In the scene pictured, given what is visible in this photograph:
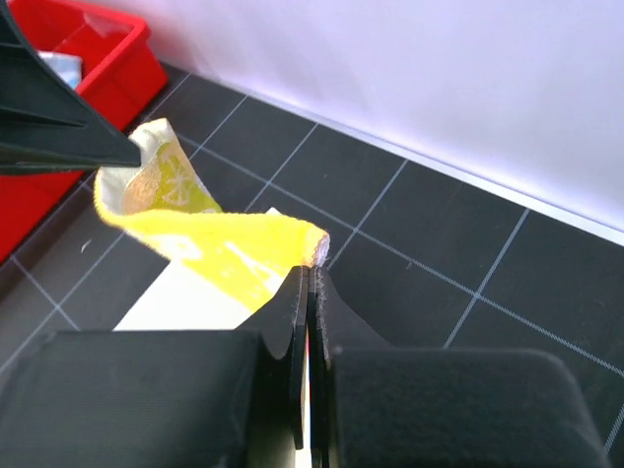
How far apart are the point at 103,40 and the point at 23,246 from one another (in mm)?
305

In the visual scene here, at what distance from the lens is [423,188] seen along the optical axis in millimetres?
336

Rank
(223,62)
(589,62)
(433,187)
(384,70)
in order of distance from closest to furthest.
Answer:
1. (589,62)
2. (384,70)
3. (433,187)
4. (223,62)

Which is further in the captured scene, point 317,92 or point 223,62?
point 223,62

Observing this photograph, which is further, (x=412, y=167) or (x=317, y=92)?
(x=317, y=92)

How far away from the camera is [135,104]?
466 mm

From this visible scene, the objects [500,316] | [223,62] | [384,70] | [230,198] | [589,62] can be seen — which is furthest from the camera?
[223,62]

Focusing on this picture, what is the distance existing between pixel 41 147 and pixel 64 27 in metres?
0.493

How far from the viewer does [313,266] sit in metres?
0.141

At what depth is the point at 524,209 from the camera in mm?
304

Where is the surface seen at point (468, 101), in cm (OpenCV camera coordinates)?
(11.5, -9.7, 28.1)

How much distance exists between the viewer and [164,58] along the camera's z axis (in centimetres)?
55.0

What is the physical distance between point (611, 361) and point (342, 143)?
27.3 cm

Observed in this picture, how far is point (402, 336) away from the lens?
28.4 centimetres

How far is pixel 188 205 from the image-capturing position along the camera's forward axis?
0.950 feet

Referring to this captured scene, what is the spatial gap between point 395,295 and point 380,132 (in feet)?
0.546

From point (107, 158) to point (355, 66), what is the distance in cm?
20.8

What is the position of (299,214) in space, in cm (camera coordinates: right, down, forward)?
(-1.2, -1.8, 35.6)

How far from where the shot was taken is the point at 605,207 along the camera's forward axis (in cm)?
28.0

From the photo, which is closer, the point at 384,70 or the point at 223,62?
the point at 384,70

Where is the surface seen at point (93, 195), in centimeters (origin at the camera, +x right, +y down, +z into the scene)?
(-24.9, -4.4, 43.7)

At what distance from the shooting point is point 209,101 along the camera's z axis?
1.512ft

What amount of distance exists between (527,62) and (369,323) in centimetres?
20.4
